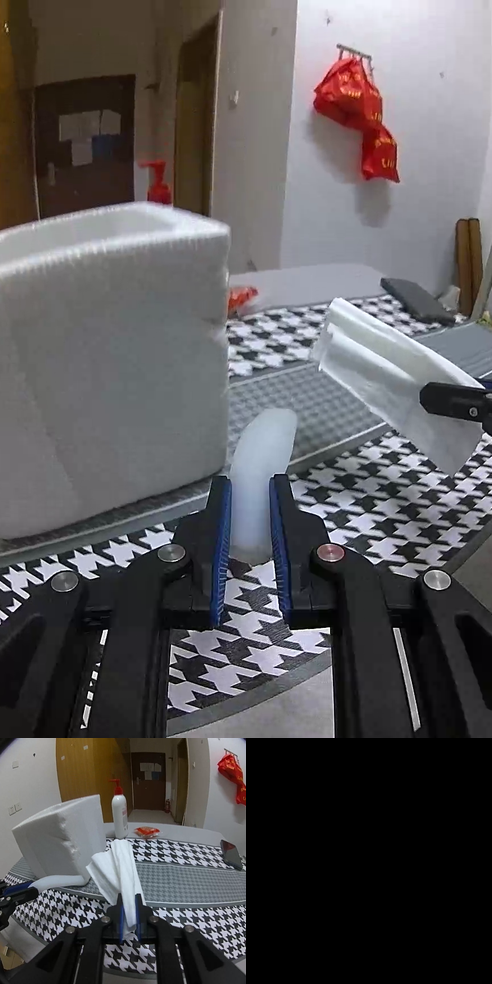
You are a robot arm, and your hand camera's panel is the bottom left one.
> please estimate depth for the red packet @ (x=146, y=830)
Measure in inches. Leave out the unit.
14.8
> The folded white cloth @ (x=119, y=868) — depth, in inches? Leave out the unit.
5.0
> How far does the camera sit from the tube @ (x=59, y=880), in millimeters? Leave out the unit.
155
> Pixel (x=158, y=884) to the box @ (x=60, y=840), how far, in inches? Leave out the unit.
7.9
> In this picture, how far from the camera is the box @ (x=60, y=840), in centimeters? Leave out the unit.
16.8
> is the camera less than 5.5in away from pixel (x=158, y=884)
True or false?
false
